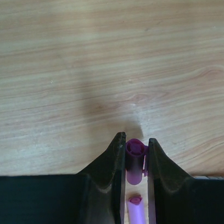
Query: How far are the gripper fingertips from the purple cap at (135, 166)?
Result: approximately 24 millimetres
